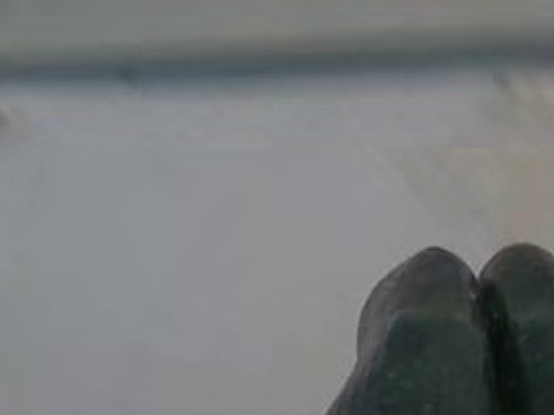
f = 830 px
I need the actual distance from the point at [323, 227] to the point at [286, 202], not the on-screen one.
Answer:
around 14 millimeters
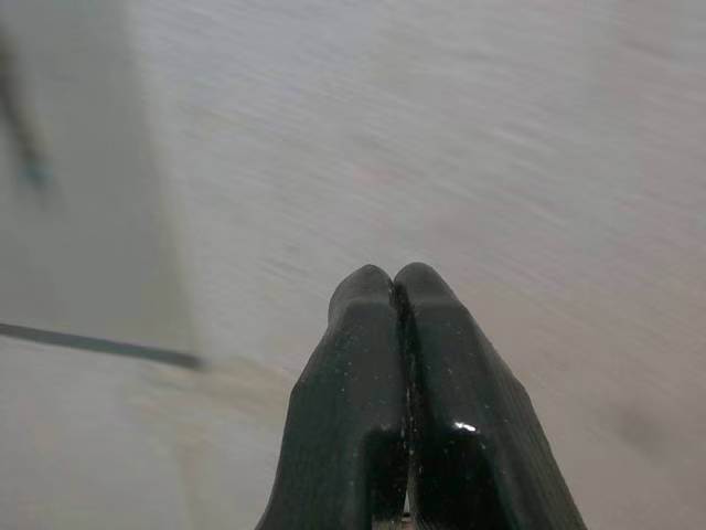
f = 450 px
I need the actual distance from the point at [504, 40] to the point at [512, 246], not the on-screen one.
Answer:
around 62 millimeters
